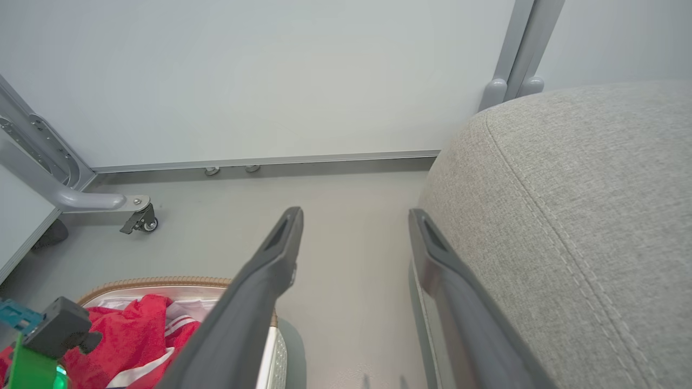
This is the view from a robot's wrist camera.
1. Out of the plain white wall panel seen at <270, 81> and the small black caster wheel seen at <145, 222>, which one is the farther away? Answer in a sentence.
In this photo, of the plain white wall panel seen at <270, 81> and the small black caster wheel seen at <145, 222>, the more distant one is the small black caster wheel.
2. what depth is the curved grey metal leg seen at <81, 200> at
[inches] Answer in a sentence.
The camera is separated from the curved grey metal leg seen at <81, 200> by 21.3 inches.
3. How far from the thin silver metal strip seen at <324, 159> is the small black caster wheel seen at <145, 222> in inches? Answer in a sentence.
A straight line from the small black caster wheel seen at <145, 222> to the thin silver metal strip seen at <324, 159> would be 16.3 inches long.
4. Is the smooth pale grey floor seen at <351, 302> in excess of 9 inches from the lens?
yes
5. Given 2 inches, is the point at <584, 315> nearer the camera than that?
no
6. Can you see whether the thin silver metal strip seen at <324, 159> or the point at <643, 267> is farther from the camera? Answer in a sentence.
Of the two, the thin silver metal strip seen at <324, 159> and the point at <643, 267>, the farther is the thin silver metal strip seen at <324, 159>.
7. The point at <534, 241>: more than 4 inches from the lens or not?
yes
